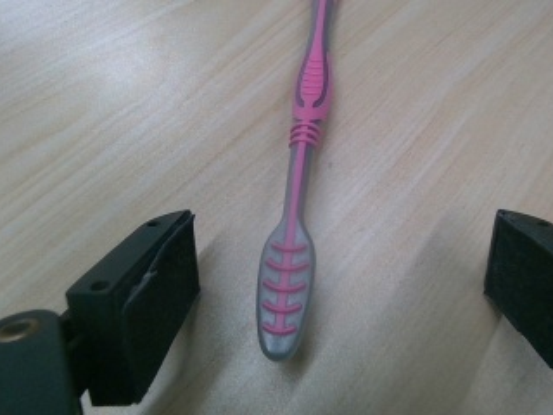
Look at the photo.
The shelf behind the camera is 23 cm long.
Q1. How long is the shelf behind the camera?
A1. 23 cm

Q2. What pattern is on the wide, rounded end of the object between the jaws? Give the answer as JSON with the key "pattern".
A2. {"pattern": "a central line crossed by curved ribs"}

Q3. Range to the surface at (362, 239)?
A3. 11.1 cm

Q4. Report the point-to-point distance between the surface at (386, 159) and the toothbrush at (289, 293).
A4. 6.1 cm

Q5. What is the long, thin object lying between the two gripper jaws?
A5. It is a toothbrush.

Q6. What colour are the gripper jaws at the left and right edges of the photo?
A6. The gripper jaws are black.

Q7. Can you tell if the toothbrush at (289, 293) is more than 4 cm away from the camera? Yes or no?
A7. Yes

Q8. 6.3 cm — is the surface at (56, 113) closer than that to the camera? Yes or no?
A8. No

